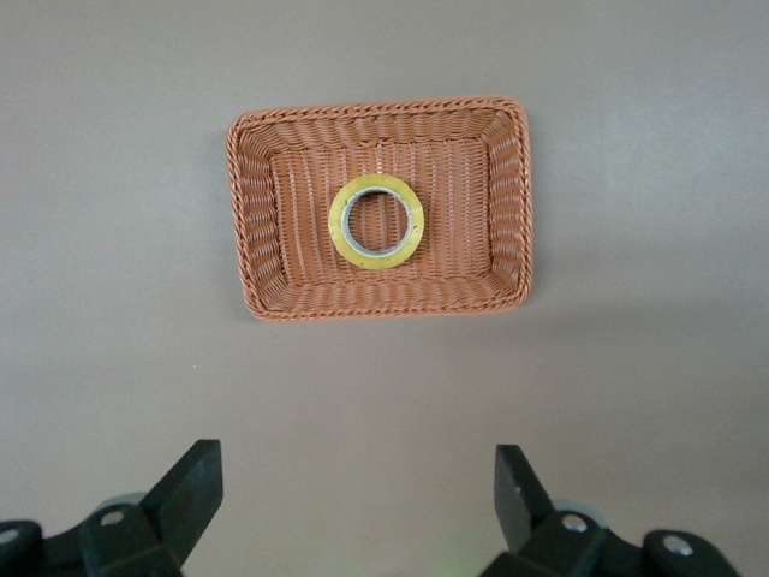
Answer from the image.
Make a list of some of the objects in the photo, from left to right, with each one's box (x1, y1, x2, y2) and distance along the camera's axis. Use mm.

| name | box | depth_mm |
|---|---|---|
| brown wicker basket | [227, 97, 532, 321] | 580 |
| yellow tape roll | [328, 174, 424, 269] | 546 |

